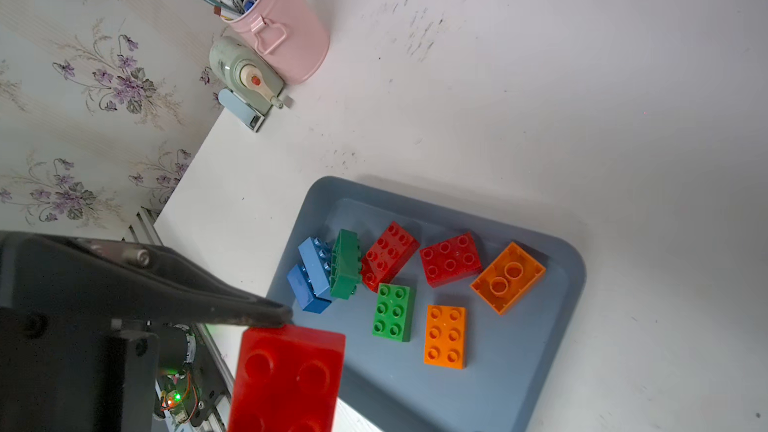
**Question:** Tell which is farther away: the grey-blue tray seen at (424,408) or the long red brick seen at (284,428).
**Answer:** the grey-blue tray

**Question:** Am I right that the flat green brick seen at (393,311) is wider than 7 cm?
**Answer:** nope

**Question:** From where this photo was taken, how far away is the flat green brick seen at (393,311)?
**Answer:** 32 cm

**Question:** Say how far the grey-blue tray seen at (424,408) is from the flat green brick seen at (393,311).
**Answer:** 9 cm

